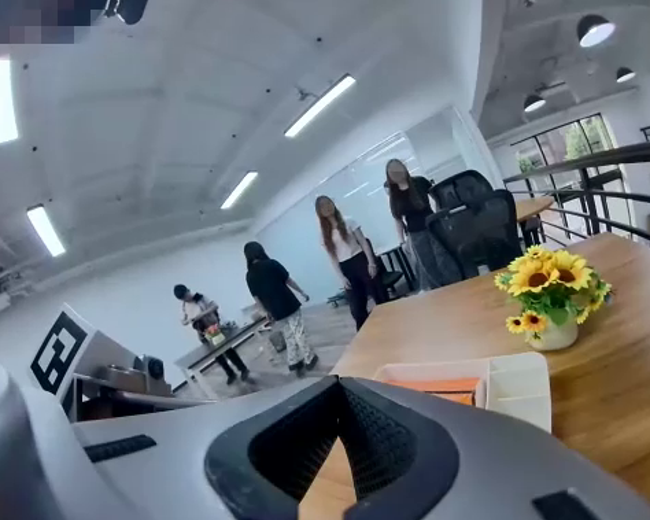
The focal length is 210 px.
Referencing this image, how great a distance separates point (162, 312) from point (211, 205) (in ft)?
8.48

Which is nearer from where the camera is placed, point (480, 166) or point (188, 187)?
point (480, 166)

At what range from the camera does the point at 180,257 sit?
12.958 ft

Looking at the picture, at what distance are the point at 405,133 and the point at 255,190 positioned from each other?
354.5 cm

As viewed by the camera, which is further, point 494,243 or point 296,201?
point 296,201

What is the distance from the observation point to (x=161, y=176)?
3155 mm

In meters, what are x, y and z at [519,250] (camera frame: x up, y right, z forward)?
(0.068, 1.006, 0.829)

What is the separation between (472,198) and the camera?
85.2 centimetres

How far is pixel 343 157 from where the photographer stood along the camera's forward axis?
3.59 m

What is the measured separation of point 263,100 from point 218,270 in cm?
350.4

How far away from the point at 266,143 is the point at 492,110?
5064 mm

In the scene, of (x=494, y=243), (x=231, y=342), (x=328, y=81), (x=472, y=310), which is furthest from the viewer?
(x=328, y=81)

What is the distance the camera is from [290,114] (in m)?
3.12

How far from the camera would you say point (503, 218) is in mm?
795

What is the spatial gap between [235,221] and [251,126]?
2285 mm

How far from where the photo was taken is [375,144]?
3.23 meters

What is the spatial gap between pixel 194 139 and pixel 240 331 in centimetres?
312.0

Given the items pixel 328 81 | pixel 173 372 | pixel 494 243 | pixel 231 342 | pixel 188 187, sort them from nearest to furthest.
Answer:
pixel 494 243
pixel 231 342
pixel 328 81
pixel 173 372
pixel 188 187

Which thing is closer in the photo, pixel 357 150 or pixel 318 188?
pixel 357 150

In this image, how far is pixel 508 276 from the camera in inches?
12.54

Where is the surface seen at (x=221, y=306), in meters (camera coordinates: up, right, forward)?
(-0.988, -2.267, 4.226)

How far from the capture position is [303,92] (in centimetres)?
206.0

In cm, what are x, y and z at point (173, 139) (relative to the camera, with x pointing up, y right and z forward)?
(187.9, -233.9, 260.9)
